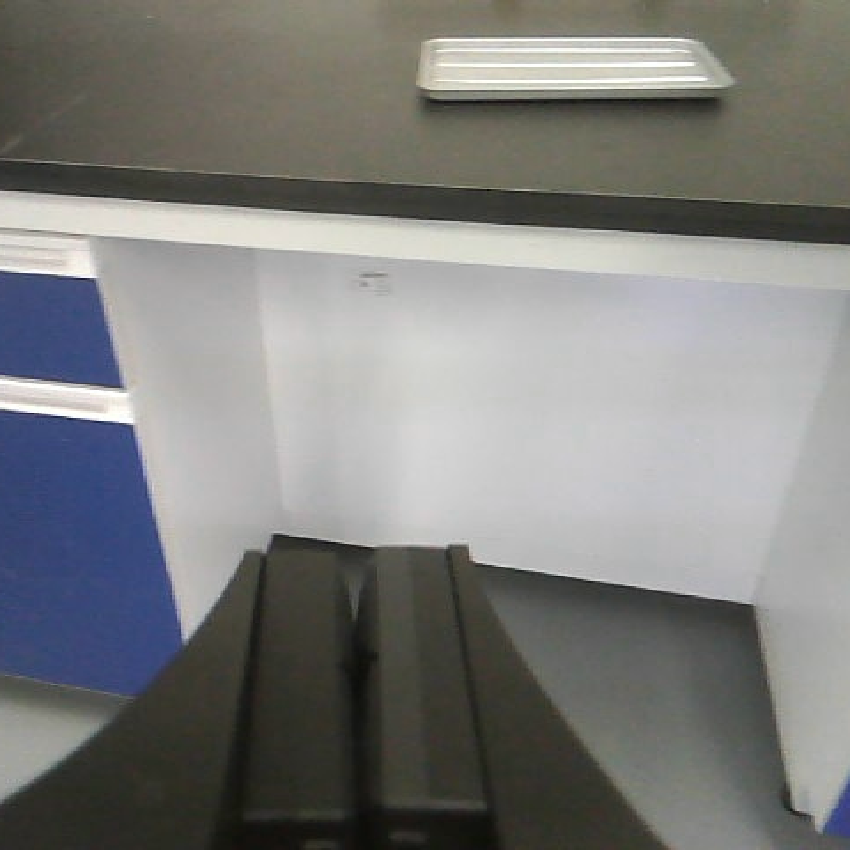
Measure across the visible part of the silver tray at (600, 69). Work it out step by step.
Real size: about 24.1 cm
Endpoints: (418, 69), (723, 69)
Size in the image = 723 - 418 = 305 px
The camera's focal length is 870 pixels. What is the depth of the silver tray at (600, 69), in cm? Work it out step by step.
Depth = focal length * real size / size in the image = 870 * 24.1 / 305 = 68.7 cm
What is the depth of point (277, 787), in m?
0.08
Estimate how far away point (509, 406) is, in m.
1.13
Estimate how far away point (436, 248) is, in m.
0.60
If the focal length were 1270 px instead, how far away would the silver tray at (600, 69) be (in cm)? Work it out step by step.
Depth = focal length * real size / size in the image = 1270 * 24.1 / 305 = 100.4 cm
